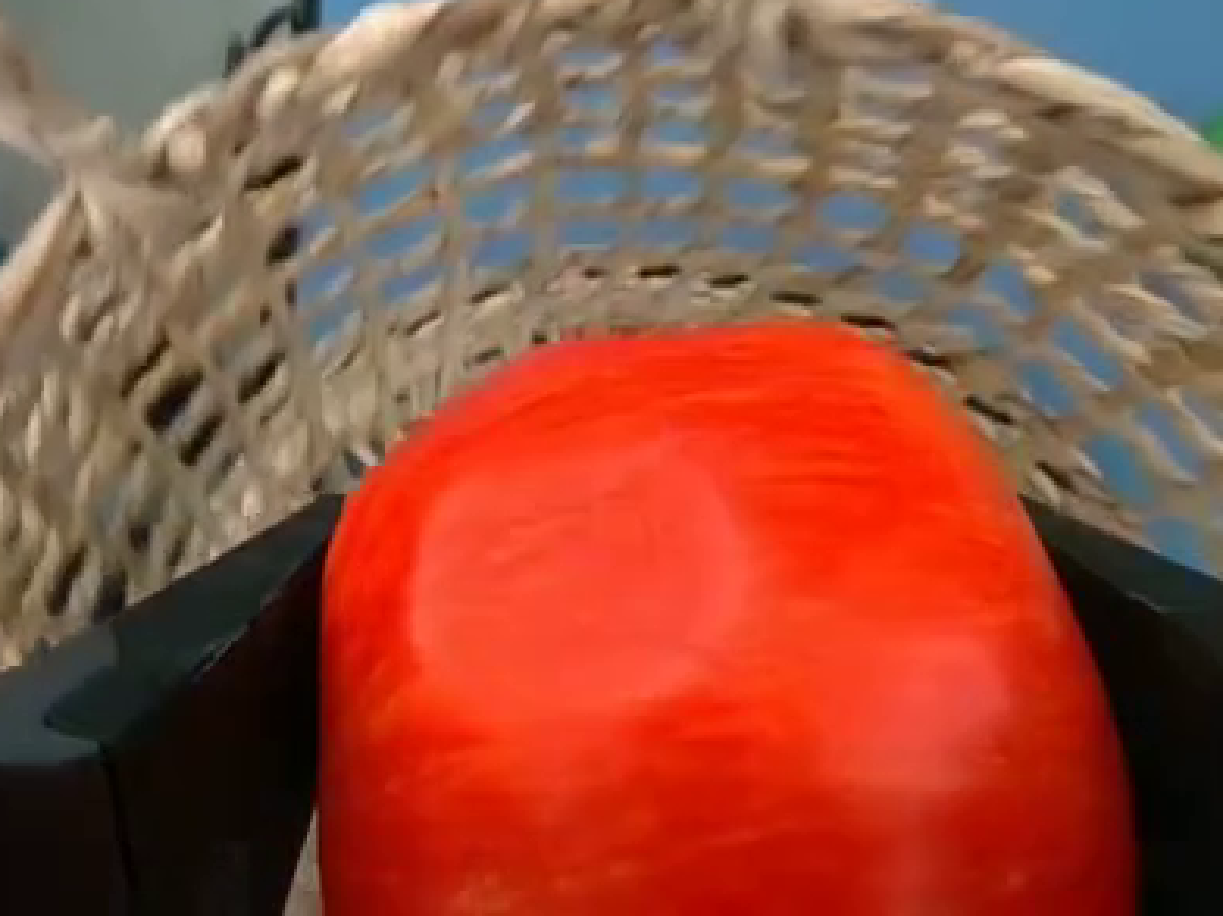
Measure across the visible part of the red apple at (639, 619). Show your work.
Real size ≈ 5.8 cm
Opposite edges: (323, 619), (1074, 619)
Apparent size = 1074 − 323 = 751 px
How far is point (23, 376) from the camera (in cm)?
18.3
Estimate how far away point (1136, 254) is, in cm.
18.9
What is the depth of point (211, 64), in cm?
156.9
